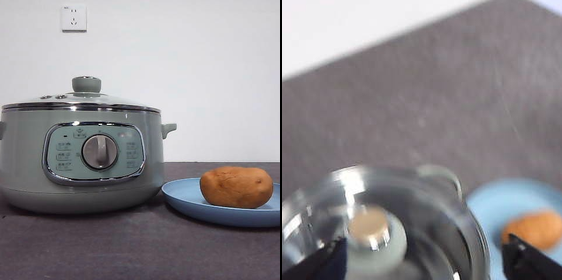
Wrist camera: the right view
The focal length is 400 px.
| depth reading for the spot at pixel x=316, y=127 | 74.0 cm |
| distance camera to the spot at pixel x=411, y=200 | 48.8 cm |
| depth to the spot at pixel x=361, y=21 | 91.6 cm |
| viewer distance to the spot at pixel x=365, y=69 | 88.3 cm |
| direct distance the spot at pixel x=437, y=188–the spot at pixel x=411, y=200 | 3.5 cm |
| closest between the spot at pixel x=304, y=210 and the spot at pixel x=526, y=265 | the spot at pixel x=526, y=265 |
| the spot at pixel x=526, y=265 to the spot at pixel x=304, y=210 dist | 38.8 cm |
